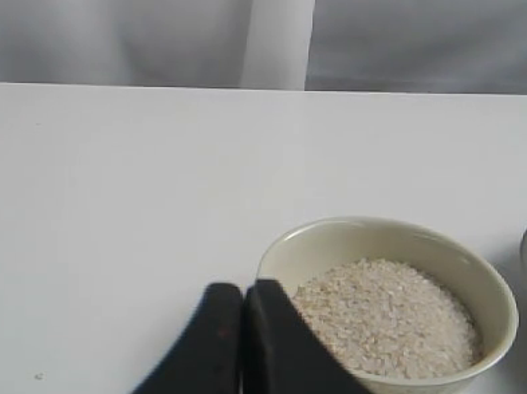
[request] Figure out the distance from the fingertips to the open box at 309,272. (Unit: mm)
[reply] can't see any open box
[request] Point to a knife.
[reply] knife not visible
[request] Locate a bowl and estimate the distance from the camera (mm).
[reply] 488,288, 345 mm
